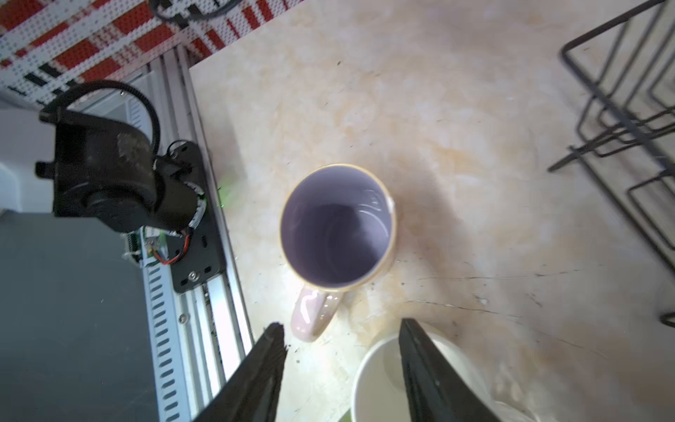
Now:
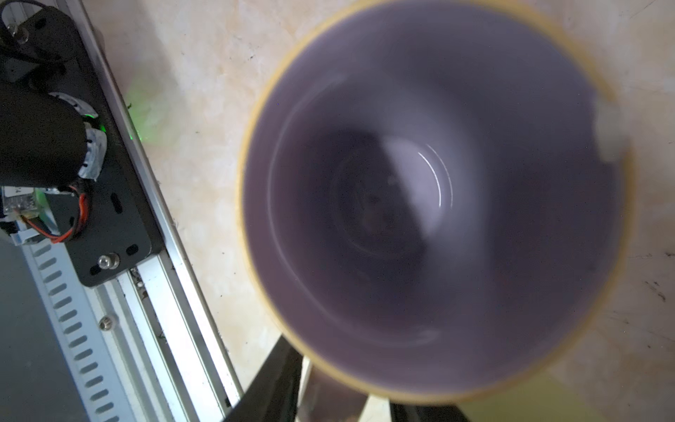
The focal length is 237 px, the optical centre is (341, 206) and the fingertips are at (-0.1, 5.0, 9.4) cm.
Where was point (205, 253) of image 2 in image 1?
[249, 273]
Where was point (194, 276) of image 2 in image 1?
[241, 289]
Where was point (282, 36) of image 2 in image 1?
[305, 153]
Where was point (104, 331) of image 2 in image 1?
[180, 324]
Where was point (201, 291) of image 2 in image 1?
[244, 299]
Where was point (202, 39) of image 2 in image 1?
[263, 154]
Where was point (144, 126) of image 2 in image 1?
[225, 199]
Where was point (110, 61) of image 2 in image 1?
[213, 165]
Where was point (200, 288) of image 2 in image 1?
[243, 297]
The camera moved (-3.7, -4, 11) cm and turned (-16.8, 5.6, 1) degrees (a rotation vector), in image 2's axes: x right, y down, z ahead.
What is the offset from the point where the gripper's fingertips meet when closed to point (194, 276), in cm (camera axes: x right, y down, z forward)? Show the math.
In image 1: (241, 289)
Lens distortion: small
Corrected for the turn = (241, 289) rotated by (16.8, -5.6, -1) degrees = (220, 220)
Parallax in y = 220 - 276 = -56 px
Pixels from centre = 220 - 206 = 14 px
Depth = (focal length * move down - pixels from centre * move ahead) / parallax = (237 * (-4) - 14 * 11) / (-56) = (-948 - 154) / (-56) = -1102 / (-56) = 19.7 cm
Right of the camera ~ -12.3 cm
Down from the camera ~ 5.4 cm
From the fingertips = (right, down, depth) - fingertips = (-12.3, 5.4, 19.7) - (-0.1, 5.0, 9.4) = (-12.2, 0.4, 10.3) cm
Between the fingers? no
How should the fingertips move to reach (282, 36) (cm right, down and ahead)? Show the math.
In image 1: (305, 153)
Lens distortion: small, but non-square pixels can throw off triangulation
Depth by eye ~ 17.4 cm
Right of the camera ~ -4.3 cm
Down from the camera ~ -11.7 cm
From the fingertips = (right, down, depth) - fingertips = (-4.3, -11.7, 17.4) - (-0.1, 5.0, 9.4) = (-4.2, -16.7, 8.0) cm
Between the fingers? no
